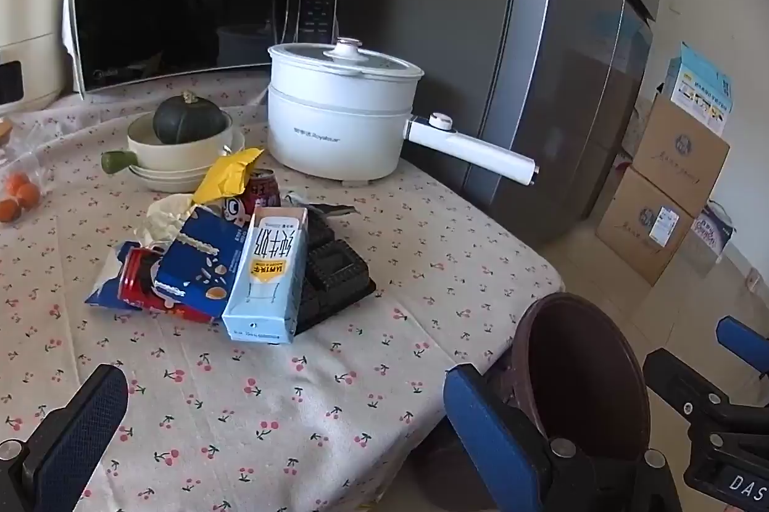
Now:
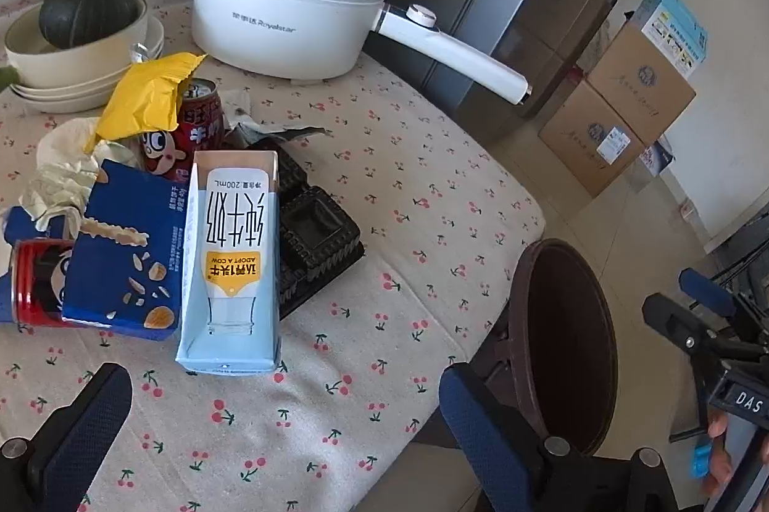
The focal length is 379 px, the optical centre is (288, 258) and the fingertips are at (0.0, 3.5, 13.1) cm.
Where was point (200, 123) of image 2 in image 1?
[262, 195]
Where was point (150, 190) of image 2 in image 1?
[224, 228]
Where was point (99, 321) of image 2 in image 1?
[178, 286]
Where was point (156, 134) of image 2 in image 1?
[232, 201]
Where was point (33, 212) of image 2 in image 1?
[142, 241]
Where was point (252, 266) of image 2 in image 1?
[280, 267]
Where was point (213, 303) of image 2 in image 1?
[252, 286]
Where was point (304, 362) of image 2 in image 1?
[320, 358]
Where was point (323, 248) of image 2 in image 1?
[339, 275]
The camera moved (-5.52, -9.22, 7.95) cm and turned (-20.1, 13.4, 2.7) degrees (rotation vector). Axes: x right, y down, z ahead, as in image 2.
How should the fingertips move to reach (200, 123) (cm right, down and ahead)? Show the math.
Same point in image 1: (262, 195)
Lens distortion: too large to triangulate
Estimated depth ≈ 23.3 cm
Right of the camera ≈ -5.8 cm
Down from the camera ≈ -8.9 cm
Offset = (right, down, depth) - fingertips = (-5.8, -8.9, 23.3) - (0.0, 3.5, 13.1) = (-5.8, -12.4, 10.2) cm
If I closed now, would that point be between the fingertips? no
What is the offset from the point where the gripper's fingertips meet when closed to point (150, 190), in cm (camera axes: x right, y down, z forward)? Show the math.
Same point in image 1: (224, 228)
Lens distortion: small
Without the rotation = (224, 228) rotated by (20.1, -13.4, -2.7) degrees = (109, 82)
Parallax in y = 82 - 190 = -108 px
Pixels from centre = 82 - 258 = -176 px
Depth = (focal length · move down - pixels from centre · move ahead) / parallax = (379 · (-9.22) - (-176) · 7.95) / (-108) = (-3494.38 - (-1399.2)) / (-108) = -2095.18 / (-108) = 19.4 cm
Right of the camera ≈ -7.5 cm
Down from the camera ≈ -3.7 cm
Offset = (right, down, depth) - fingertips = (-7.5, -3.7, 19.4) - (0.0, 3.5, 13.1) = (-7.5, -7.2, 6.3) cm
If I closed now, would that point be between the fingertips? no
